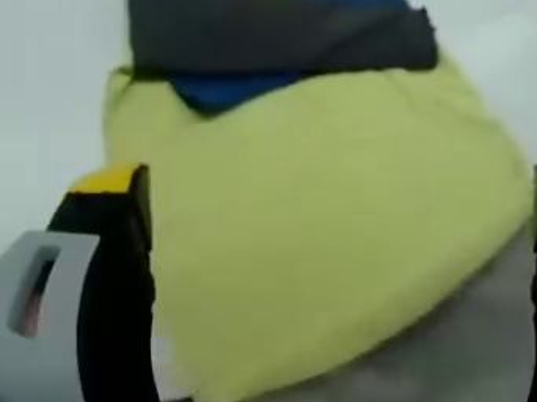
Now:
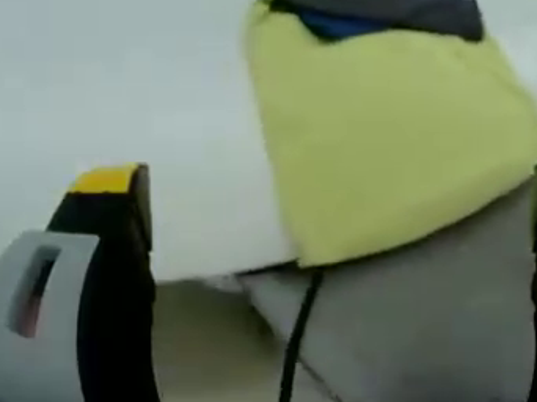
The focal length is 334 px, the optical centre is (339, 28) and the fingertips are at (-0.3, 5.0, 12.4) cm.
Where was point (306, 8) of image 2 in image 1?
[181, 71]
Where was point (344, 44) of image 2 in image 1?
[235, 114]
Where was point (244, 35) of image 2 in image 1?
[100, 122]
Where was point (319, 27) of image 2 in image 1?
[199, 95]
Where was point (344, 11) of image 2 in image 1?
[235, 65]
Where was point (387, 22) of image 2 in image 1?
[298, 69]
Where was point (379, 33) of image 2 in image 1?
[287, 87]
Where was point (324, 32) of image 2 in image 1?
[206, 101]
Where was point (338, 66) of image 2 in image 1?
[226, 149]
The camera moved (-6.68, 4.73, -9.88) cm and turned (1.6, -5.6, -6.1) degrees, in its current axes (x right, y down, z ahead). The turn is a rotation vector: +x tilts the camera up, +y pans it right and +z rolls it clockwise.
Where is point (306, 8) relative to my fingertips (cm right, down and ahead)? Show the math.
Match in image 1: (181, 71)
Lens distortion: too large to triangulate
Estimated depth ≈ 34.2 cm
Right of the camera = (x - centre x) × depth / focal length = (306 - 339) × 34.2 / 334 = -3.4 cm
Down from the camera = (y - centre y) × depth / focal length = (8 - 28) × 34.2 / 334 = -2.0 cm
From the fingertips = (right, down, depth) - fingertips = (-3.4, -2.0, 34.2) - (-0.3, 5.0, 12.4) = (-3.1, -7.0, 21.8) cm
Would the fingertips close on that exact spot? no
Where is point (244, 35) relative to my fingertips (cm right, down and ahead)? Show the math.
Match in image 1: (100, 122)
Lens distortion: too large to triangulate
Estimated depth ≈ 29.4 cm
Right of the camera ≈ -8.6 cm
Down from the camera ≈ 0.7 cm
From the fingertips = (right, down, depth) - fingertips = (-8.6, 0.7, 29.4) - (-0.3, 5.0, 12.4) = (-8.3, -4.3, 17.0) cm
Would the fingertips close on that exact spot? no
